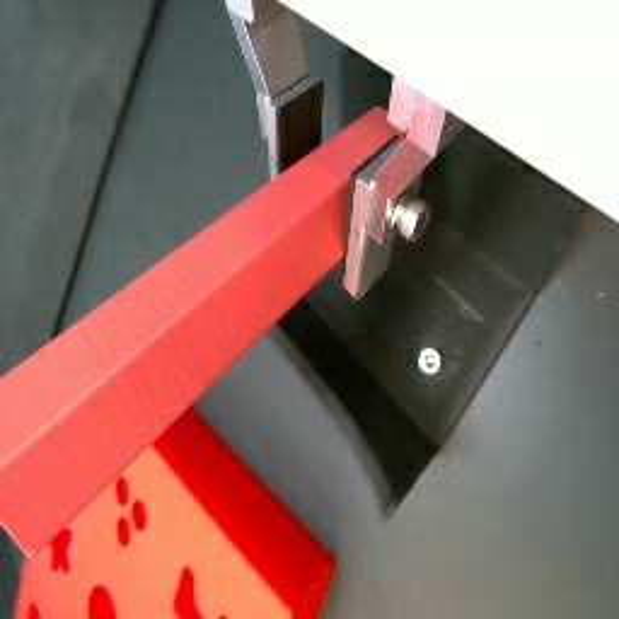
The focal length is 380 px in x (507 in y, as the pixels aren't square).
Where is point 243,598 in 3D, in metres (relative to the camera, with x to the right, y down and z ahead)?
(-0.031, 0.113, 0.197)

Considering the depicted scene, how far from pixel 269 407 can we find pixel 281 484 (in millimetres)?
38

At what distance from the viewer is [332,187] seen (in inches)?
5.07

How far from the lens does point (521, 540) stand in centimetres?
17.4

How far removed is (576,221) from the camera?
138 millimetres

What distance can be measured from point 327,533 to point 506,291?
0.471 feet

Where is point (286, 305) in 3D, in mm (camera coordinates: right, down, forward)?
(-5, -2, 126)

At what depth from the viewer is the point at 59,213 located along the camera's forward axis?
1.154ft

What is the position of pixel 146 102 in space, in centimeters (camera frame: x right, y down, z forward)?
(-13.5, -13.6, 32.5)

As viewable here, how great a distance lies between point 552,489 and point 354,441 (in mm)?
95

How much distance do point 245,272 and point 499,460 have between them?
5.69 inches

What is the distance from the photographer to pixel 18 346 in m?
0.39

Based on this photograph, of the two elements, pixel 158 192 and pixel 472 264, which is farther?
pixel 158 192

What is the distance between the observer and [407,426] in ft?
0.60

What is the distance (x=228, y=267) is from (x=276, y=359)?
0.475 ft

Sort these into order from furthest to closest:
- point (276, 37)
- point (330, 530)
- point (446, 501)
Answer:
point (330, 530) → point (446, 501) → point (276, 37)

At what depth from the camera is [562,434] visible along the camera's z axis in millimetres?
167

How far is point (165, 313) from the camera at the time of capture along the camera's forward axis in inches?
3.93

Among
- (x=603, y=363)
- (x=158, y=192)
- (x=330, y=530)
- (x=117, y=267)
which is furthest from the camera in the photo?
(x=117, y=267)

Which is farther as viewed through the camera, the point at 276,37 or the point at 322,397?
the point at 322,397

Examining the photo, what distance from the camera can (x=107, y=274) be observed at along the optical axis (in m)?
0.35

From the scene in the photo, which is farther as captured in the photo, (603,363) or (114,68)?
(114,68)

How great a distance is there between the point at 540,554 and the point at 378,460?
0.09m
